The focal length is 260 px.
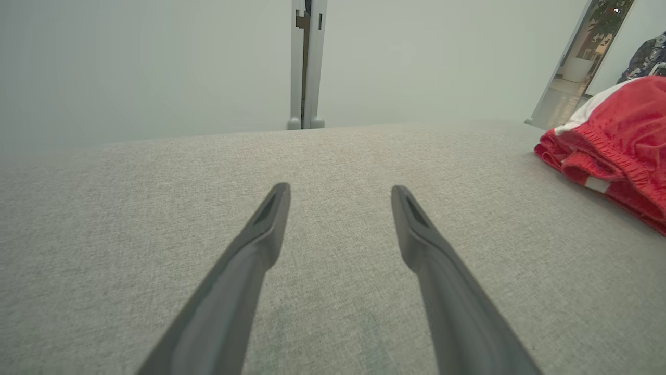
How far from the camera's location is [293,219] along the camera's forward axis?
189mm

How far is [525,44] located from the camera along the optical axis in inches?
34.97

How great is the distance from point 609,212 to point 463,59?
0.731 meters

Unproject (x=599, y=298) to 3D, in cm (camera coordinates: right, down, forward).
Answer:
(18.3, 8.2, 16.4)

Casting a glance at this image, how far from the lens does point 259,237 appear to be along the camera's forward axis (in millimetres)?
78

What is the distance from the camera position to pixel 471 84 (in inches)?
35.37

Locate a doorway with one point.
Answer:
[569, 86]

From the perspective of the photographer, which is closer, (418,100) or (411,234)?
(411,234)

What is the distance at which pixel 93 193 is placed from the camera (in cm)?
19.0

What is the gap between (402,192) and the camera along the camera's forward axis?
99 millimetres

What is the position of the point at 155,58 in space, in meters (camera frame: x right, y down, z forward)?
(-0.381, -0.258, 0.526)

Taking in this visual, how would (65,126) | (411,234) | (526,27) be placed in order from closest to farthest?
(411,234) → (65,126) → (526,27)

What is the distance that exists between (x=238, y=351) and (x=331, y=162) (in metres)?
0.216

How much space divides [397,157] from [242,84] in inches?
19.34

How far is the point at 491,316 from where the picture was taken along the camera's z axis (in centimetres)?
5.7

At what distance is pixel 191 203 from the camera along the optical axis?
190 millimetres

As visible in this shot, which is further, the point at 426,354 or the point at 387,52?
the point at 387,52

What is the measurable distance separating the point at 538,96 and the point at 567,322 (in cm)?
125.8
